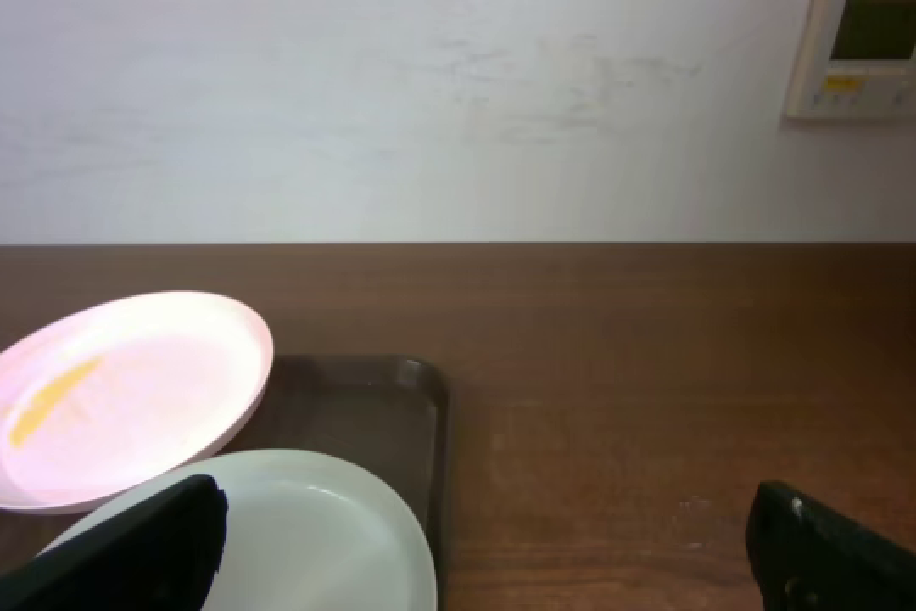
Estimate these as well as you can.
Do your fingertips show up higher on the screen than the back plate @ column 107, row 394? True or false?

False.

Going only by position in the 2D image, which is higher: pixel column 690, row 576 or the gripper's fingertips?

In the 2D image, the gripper's fingertips appear higher than pixel column 690, row 576.

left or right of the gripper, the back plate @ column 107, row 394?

The answer is left.

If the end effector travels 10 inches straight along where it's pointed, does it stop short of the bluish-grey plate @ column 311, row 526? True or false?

False

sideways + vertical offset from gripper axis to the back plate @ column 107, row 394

Go 25.9 centimeters to the left and 14.0 centimeters down.

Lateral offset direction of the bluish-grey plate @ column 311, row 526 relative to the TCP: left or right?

My answer: left.

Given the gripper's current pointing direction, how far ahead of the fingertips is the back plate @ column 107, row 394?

24.0 centimeters.

